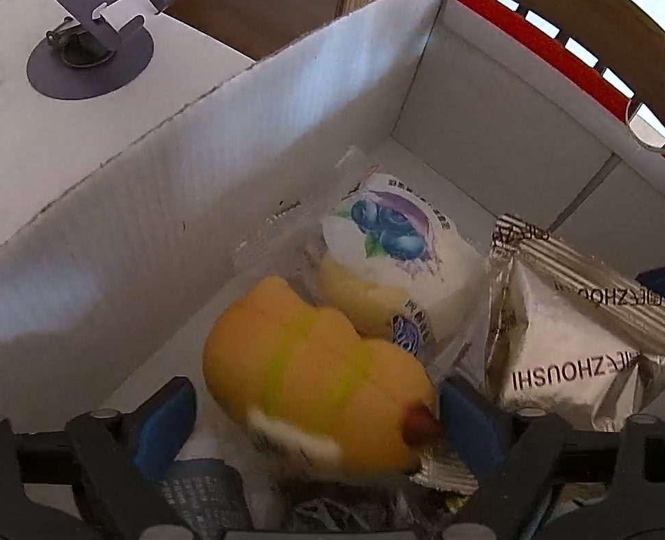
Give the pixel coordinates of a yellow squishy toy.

<317, 376>

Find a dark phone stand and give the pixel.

<90, 18>

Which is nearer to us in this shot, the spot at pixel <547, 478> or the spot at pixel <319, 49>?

The spot at pixel <547, 478>.

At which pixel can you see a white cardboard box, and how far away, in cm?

<159, 190>, 13.6 cm

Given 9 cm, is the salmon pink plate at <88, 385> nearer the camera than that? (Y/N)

No salmon pink plate in view, so I can't say.

